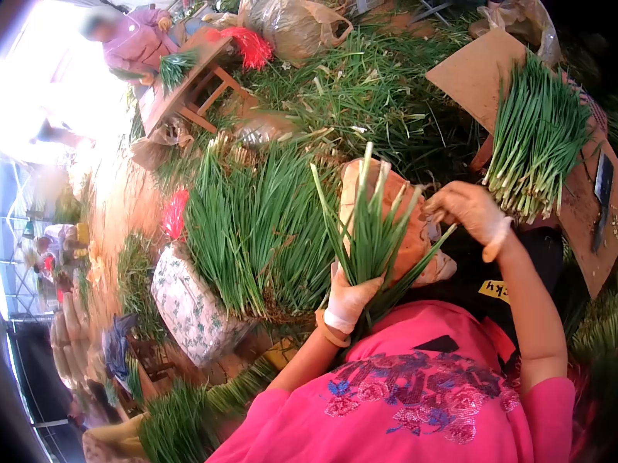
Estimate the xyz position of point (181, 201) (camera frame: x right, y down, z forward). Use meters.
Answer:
(-0.704, -0.164, 1.168)

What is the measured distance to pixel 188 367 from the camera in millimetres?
1159

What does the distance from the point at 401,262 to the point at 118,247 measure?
7.130ft

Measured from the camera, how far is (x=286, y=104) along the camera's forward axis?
2.834ft

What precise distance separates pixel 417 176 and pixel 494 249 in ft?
1.800

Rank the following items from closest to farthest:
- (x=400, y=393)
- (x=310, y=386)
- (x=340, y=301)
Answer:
(x=400, y=393)
(x=310, y=386)
(x=340, y=301)

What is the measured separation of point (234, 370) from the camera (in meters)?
1.024

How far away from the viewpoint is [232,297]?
78.5 centimetres

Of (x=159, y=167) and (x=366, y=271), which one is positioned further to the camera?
(x=159, y=167)

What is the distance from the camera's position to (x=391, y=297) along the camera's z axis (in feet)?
1.264

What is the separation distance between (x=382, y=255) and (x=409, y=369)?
0.177 m

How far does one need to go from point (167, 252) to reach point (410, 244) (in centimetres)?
93.7

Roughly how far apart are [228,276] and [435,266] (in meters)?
0.646

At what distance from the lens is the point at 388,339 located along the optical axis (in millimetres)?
298

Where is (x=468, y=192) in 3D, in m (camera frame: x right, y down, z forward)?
(0.207, -0.051, 0.255)

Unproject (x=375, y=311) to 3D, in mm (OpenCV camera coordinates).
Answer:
(113, 137, 376)

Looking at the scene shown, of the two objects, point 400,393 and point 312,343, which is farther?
point 312,343

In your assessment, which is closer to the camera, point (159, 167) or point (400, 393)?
point (400, 393)

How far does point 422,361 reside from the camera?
0.744 feet

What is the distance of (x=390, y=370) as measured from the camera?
21.6 cm

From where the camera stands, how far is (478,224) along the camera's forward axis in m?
0.238

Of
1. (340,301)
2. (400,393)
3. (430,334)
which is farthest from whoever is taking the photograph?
(340,301)

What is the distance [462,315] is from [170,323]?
1050 millimetres
